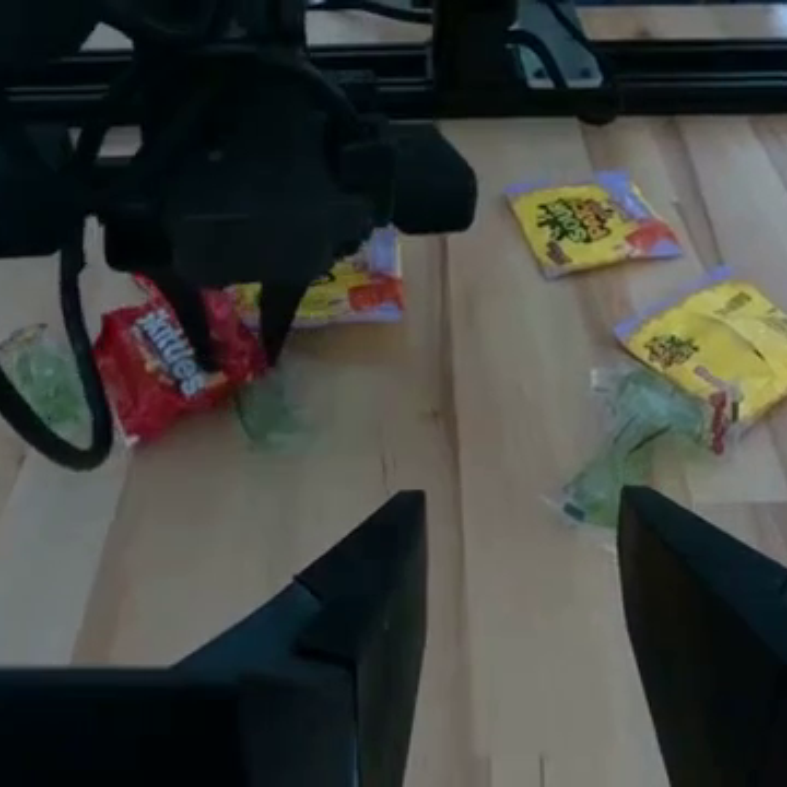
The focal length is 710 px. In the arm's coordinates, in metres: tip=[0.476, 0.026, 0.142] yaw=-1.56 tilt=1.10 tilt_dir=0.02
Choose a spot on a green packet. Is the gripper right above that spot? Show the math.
Green packet: at (630, 447)
Going straight down, the gripper lands at: (486, 779)
Gap right in the picture ≈ 0.062 m
Gap up in the picture ≈ 0.116 m
Picture right, in the arm's axes = (cos(yaw), sin(yaw)) = (cos(-1.56), sin(-1.56)) = (0.011, -1.000)
Picture up, in the arm's axes = (-sin(yaw), cos(yaw)) = (1.000, 0.011)
Move = gap right × picture right + gap up × picture up = 0.062 × (0.011, -1.000) + 0.116 × (1.000, 0.011) = (0.117, -0.061) m
New position = tip + move = (0.476, 0.026) + (0.117, -0.061) = (0.593, -0.035) m
Distance to move = √(0.117² + (-0.061)²) = 0.132 m
Lined up (within 0.02 m)? 0.132 ≥ 0.02, so no
